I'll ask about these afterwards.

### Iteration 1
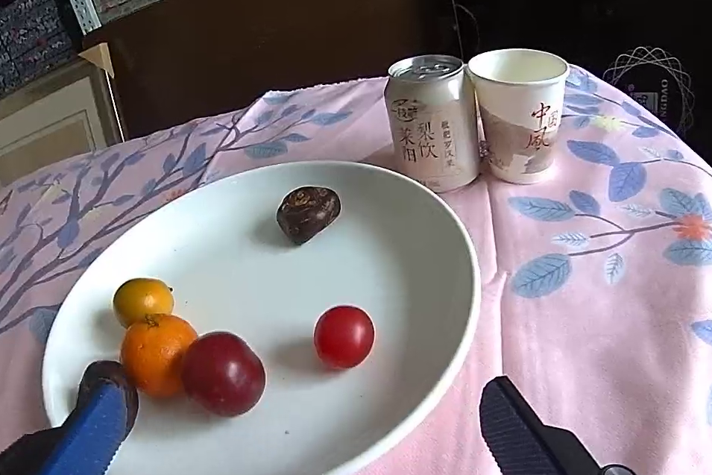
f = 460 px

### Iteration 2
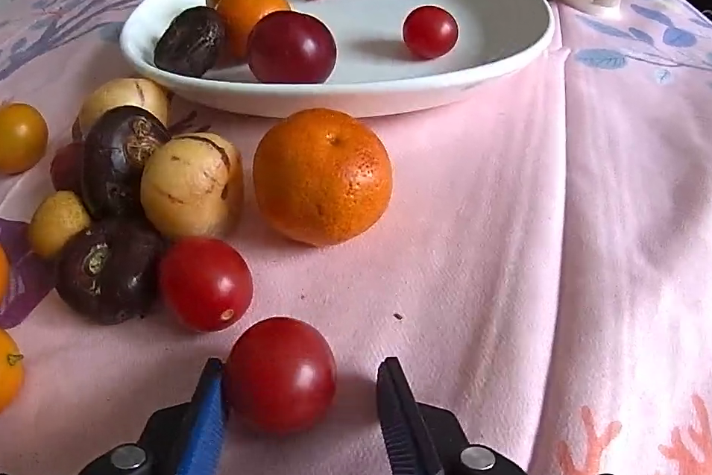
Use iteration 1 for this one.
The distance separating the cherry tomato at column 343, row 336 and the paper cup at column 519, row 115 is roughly 0.185 m.
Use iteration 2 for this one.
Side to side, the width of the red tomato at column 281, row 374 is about 0.028 m.
